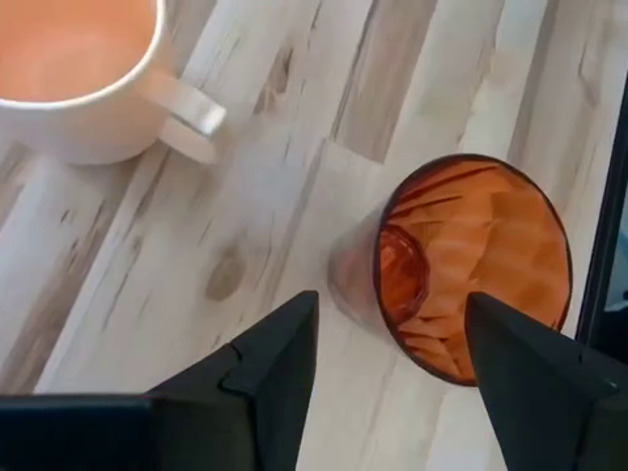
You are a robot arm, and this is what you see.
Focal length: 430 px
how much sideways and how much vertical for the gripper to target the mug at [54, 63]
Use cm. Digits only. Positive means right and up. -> [-17.7, +6.7]
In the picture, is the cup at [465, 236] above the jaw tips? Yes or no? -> Yes
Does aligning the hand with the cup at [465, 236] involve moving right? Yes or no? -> Yes
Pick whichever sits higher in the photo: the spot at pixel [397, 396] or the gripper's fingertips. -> The gripper's fingertips
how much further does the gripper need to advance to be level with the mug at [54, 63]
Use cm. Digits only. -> 14.8
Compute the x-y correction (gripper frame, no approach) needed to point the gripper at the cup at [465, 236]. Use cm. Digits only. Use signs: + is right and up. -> [+4.5, -2.1]
